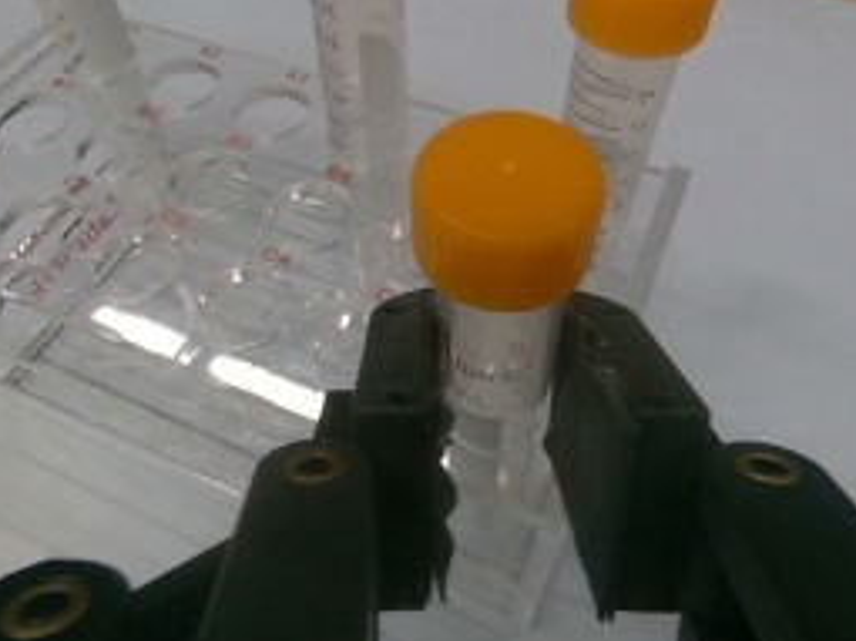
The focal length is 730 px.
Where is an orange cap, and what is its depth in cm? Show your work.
Pixel: (508, 172)
Endpoints: (508, 112), (508, 310)
Size in pixels = 310 - 112 = 198 px
True size ≈ 1.8 cm
Distance from the camera = focal length * true size / size in pixels = 730 * 1.8 / 198 = 6.6 cm
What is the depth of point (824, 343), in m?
0.205
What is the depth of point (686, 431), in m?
0.072
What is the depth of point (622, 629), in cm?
16.2
